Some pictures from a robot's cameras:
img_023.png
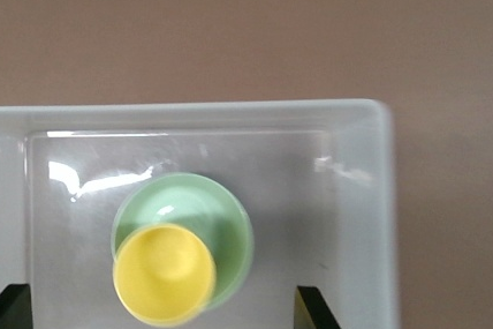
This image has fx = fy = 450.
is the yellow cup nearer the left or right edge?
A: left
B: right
A: left
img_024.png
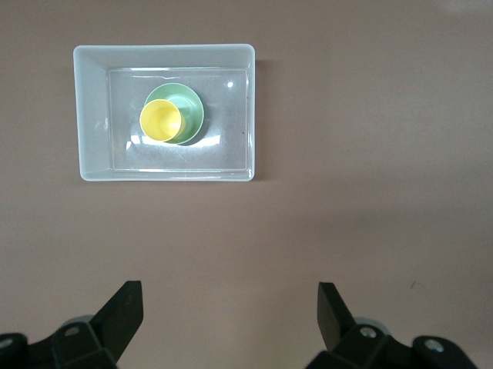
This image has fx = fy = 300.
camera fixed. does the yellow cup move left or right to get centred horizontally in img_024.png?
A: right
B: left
A: right
